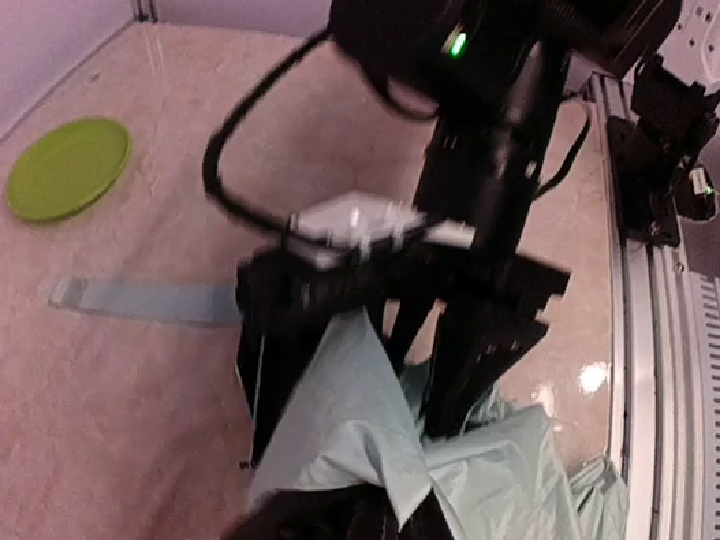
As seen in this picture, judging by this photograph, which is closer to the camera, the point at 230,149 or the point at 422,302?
the point at 422,302

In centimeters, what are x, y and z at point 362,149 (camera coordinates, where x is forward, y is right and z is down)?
(47.5, 0.2, -12.1)

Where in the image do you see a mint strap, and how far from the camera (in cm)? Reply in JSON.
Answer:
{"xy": [145, 301], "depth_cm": 36.5}

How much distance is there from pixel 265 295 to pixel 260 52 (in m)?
0.524

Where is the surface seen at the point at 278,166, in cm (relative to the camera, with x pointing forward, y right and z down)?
(45.9, -8.0, -10.0)

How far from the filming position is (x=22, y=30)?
0.479m

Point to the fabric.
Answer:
[350, 421]

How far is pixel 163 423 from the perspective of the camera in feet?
1.017

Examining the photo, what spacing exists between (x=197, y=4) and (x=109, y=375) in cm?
64.3

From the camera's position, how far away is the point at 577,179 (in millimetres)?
465

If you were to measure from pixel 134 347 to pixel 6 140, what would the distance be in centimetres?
38.6

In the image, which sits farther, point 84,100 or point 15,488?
point 84,100

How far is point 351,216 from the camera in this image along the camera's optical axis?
0.181m

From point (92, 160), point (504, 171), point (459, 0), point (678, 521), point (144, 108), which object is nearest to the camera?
point (459, 0)

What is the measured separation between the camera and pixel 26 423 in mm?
298

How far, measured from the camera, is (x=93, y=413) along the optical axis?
1.014ft

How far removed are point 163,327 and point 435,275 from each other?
235 mm

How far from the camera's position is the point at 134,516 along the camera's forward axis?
0.270m

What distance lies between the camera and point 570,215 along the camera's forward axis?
1.424 feet
